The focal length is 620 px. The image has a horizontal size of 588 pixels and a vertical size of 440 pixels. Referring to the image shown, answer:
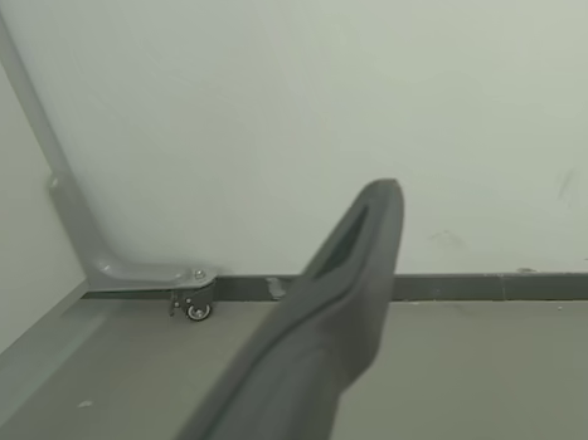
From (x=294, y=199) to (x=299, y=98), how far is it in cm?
15.8

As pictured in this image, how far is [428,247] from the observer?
902mm

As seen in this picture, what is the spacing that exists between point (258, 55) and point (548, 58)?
0.38 meters

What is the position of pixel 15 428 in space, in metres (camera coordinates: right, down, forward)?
(-0.359, 0.281, 0.989)

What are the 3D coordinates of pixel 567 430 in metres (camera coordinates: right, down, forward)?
(0.305, 0.245, 0.667)

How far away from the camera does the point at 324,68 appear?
836 millimetres

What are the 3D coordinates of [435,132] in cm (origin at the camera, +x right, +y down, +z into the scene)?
(18.0, -11.6, 80.7)

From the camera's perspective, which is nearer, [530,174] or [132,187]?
[530,174]

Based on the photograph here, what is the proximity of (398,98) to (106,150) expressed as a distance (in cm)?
47.9

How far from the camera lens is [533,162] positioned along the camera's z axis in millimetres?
763

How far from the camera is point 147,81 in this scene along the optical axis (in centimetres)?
97.3

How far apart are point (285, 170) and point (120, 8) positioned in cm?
29.4

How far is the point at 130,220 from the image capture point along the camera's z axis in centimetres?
112.1

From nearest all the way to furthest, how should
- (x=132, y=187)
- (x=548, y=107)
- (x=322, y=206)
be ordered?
(x=548, y=107) → (x=322, y=206) → (x=132, y=187)

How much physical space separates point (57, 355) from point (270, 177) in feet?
1.40

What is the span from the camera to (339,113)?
2.816 feet

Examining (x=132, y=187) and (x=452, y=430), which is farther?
(x=132, y=187)

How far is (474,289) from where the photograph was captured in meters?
0.90

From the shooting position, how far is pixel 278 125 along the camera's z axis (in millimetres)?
909

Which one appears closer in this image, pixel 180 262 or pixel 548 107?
pixel 548 107

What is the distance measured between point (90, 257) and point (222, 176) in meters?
0.27

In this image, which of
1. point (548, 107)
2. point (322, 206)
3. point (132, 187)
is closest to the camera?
point (548, 107)

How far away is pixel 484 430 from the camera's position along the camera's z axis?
711mm
